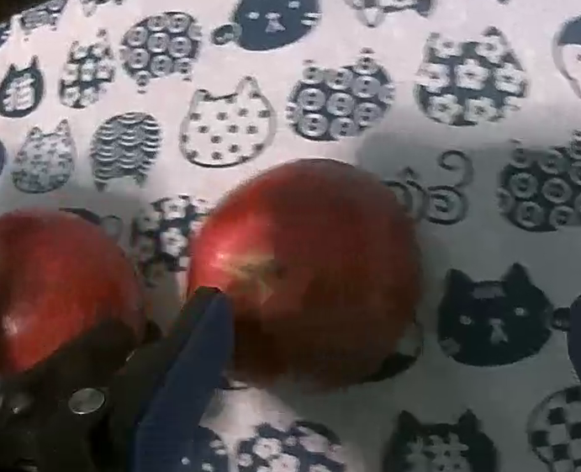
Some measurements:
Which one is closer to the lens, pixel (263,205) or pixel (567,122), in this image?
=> Pixel (263,205).
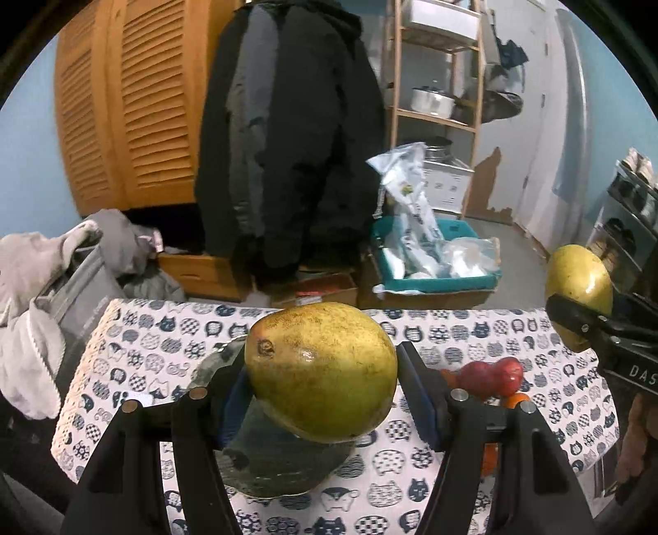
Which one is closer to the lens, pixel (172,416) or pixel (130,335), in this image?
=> Pixel (172,416).
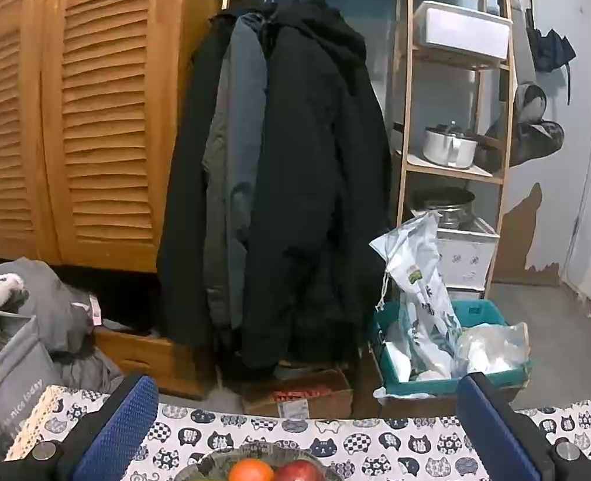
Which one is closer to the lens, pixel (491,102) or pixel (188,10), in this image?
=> Pixel (188,10).
